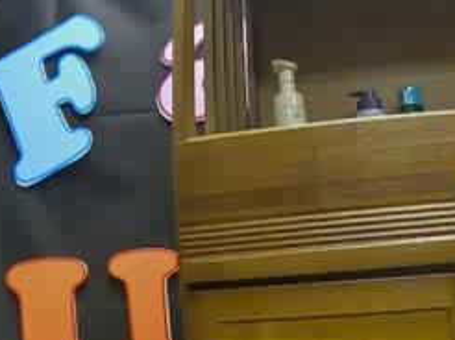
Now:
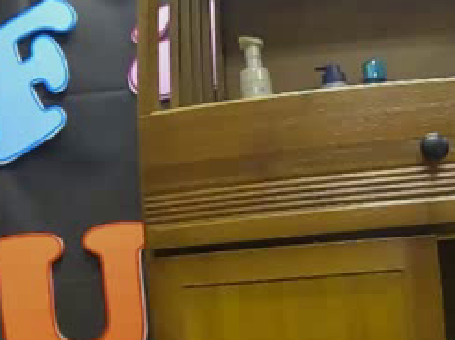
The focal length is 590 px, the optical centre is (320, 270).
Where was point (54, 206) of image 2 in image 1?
[79, 229]
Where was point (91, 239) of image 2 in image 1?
[116, 264]
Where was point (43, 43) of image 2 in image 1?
[70, 62]
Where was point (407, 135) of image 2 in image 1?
out of view
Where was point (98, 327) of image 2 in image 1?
out of view
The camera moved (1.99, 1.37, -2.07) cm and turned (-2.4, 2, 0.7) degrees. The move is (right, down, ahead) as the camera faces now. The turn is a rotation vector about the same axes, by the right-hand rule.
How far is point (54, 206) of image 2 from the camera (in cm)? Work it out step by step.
In image 1: (79, 229)
Lens distortion: too large to triangulate
Estimated depth ≈ 92.9 cm
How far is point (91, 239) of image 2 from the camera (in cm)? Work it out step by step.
In image 1: (116, 264)
Lens distortion: too large to triangulate
Estimated depth ≈ 92.7 cm
